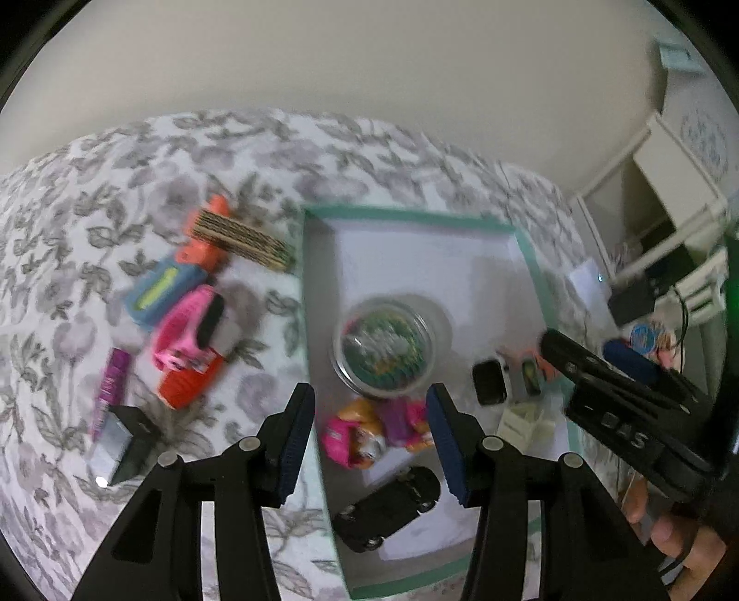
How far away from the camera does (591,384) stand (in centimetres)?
8.6

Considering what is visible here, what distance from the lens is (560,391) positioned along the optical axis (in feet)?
0.74

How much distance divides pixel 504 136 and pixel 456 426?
45.0cm

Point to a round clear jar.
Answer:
(384, 347)

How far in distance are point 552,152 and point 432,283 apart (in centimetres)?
38.2

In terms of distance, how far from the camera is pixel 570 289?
0.30 meters

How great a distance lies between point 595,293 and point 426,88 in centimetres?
35.4

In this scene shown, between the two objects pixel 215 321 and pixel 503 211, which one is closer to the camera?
pixel 215 321

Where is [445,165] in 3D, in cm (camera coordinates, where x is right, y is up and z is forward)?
(9.9, 19.5, 31.8)

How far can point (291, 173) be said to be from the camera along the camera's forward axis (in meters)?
0.25

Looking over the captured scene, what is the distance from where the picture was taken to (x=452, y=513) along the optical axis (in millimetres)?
176

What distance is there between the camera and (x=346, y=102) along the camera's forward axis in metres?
0.31

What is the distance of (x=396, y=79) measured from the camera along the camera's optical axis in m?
0.28

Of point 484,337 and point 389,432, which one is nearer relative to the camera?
point 389,432

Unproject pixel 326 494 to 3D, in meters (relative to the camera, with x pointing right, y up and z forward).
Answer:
(-0.029, -0.120, 0.165)

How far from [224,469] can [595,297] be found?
41.3 cm

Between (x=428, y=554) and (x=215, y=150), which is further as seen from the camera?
(x=215, y=150)

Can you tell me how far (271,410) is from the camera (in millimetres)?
179
